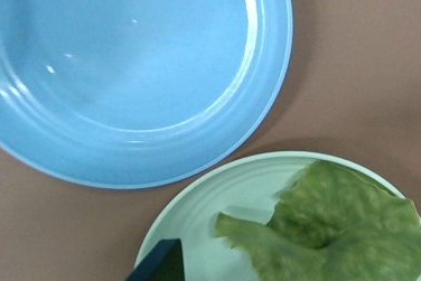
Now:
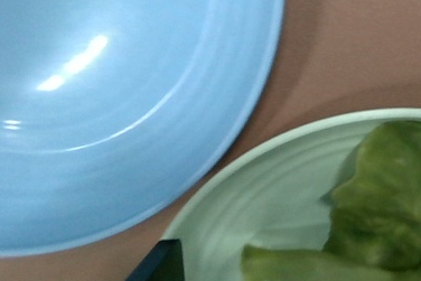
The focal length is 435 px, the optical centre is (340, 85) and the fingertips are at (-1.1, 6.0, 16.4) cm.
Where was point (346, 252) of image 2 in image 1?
[279, 230]
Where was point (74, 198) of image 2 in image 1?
[124, 160]
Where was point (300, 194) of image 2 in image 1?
[261, 189]
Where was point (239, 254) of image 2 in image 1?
[214, 216]
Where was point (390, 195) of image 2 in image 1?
[313, 202]
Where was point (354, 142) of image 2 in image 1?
[300, 166]
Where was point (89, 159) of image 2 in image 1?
[137, 139]
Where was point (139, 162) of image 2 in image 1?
[170, 149]
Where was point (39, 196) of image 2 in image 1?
[100, 152]
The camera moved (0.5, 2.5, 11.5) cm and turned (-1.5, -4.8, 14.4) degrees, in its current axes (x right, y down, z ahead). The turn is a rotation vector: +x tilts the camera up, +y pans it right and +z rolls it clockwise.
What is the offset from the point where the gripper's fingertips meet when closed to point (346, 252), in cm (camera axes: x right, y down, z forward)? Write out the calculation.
Same point in image 1: (279, 230)
Lens distortion: small
Without the rotation = (279, 230) rotated by (1.5, 4.8, -14.4) degrees = (352, 223)
Shift in y = 223 − 252 = -29 px
Pixels from centre = 223 − 85 = 138 px
Depth = (focal length × move down − pixels from centre × move ahead) ÷ shift = (435 × 2.5 − 138 × 11.5) ÷ (-29) = (1087.5 − 1587) ÷ (-29) = -499.5 ÷ (-29) = 17.2 cm
Right of the camera = (x − centre x) × depth ÷ focal length = (346 − 340) × 17.2 ÷ 435 = 0.2 cm
Down from the camera = (y − centre y) × depth ÷ focal length = (252 − 85) × 17.2 ÷ 435 = 6.6 cm
From the fingertips = (right, down, depth) − fingertips = (0.2, 6.6, 17.2) − (-1.1, 6.0, 16.4) = (1.3, 0.6, 0.8) cm
Between the fingers? maybe
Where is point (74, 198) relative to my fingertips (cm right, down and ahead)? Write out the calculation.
Same point in image 1: (124, 160)
Lens distortion: small
Without the rotation = (124, 160) rotated by (1.5, 4.8, -14.4) degrees = (191, 191)
Shift in x = 191 − 74 = 117 px
Pixels from centre = 191 − 340 = -149 px
Depth = (focal length × move right − pixels from centre × move ahead) ÷ shift = (435 × 0.5 − (-149) × 11.5) ÷ 117 = (217.5 − (-1713.5)) ÷ 117 = 1931 ÷ 117 = 16.5 cm
Right of the camera = (x − centre x) × depth ÷ focal length = (74 − 340) × 16.5 ÷ 435 = -10.1 cm
Down from the camera = (y − centre y) × depth ÷ focal length = (198 − 85) × 16.5 ÷ 435 = 4.3 cm
From the fingertips = (right, down, depth) − fingertips = (-10.1, 4.3, 16.5) − (-1.1, 6.0, 16.4) = (-9.0, -1.7, 0.1) cm
Between the fingers? no
